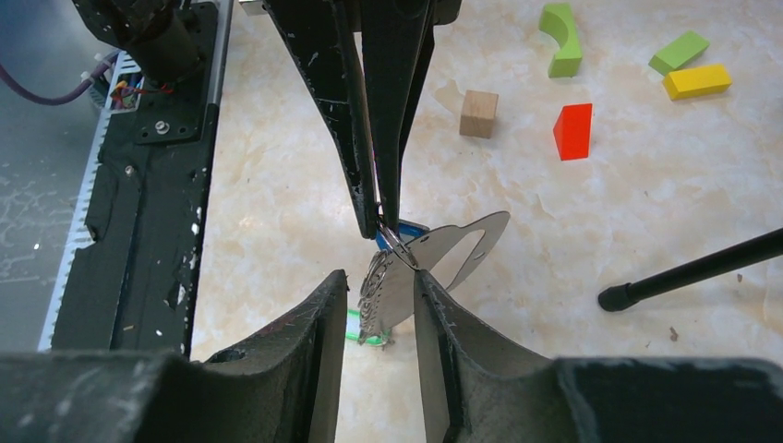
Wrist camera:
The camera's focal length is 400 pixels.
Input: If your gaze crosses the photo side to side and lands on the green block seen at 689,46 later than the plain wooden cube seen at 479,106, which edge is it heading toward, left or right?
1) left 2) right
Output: 2)
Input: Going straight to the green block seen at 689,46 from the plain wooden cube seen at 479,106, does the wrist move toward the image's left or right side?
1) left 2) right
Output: 2)
